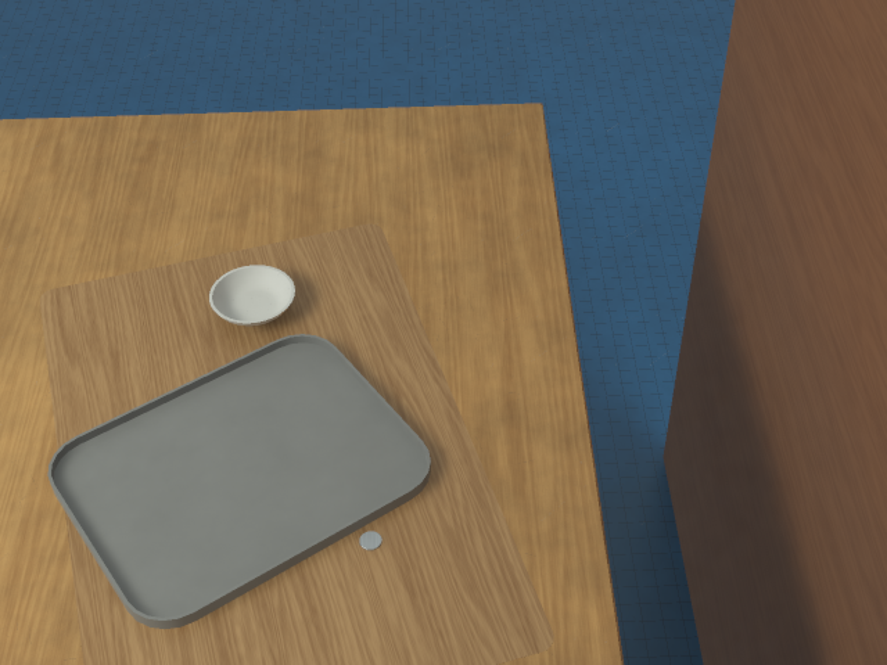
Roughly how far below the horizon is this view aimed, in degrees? 44 deg
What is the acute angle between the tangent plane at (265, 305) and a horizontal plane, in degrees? 0 deg
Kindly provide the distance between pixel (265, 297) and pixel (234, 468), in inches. 8.4 inches
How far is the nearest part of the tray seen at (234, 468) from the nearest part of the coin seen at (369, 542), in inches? 0.3 inches
